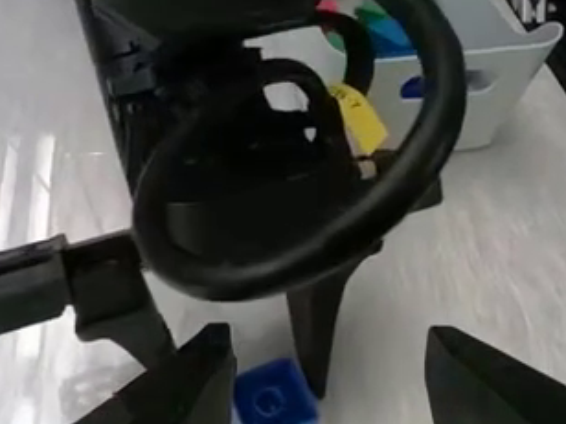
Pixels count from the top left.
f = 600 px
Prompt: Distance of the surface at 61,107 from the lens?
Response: Approximately 15.6 inches.

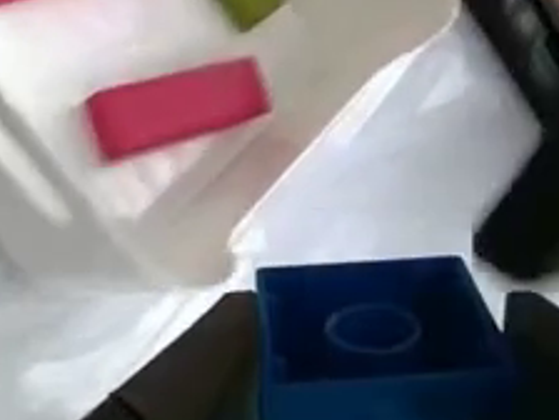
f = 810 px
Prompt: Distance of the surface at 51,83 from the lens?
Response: Approximately 11.8 inches.

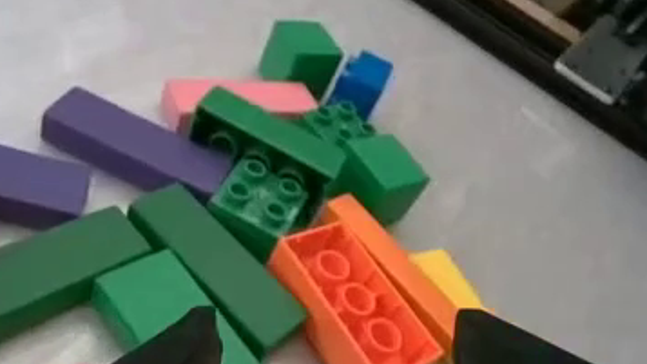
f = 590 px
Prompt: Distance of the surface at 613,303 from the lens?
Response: Approximately 12.3 inches.

